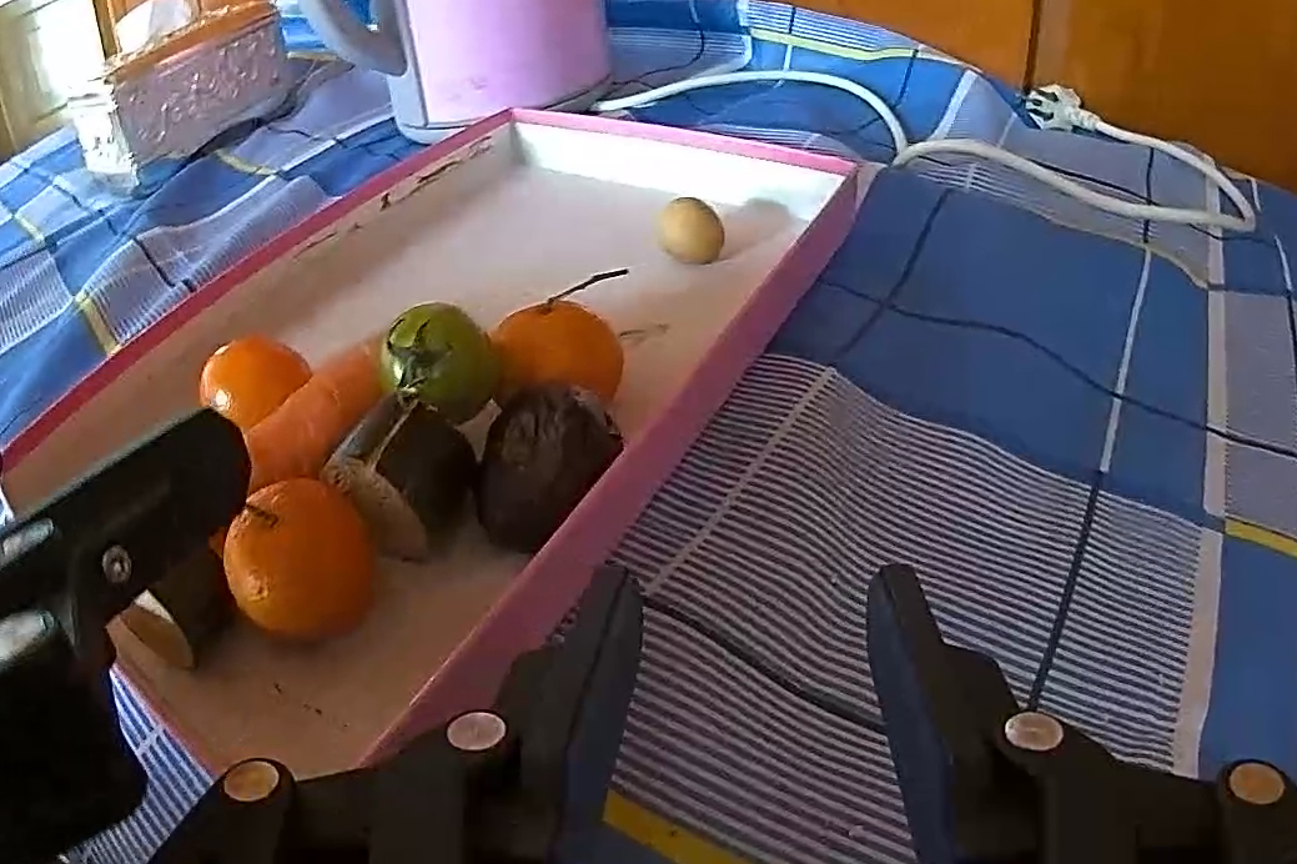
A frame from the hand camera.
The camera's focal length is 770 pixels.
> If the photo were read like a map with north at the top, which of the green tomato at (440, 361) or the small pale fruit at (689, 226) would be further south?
the green tomato
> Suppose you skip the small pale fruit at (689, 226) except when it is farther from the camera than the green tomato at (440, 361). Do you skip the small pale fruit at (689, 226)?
no
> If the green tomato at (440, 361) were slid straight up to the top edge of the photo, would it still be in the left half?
yes
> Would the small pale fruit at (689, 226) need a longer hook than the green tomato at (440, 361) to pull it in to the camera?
yes
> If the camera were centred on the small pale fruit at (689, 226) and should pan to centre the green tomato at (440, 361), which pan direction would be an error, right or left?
right
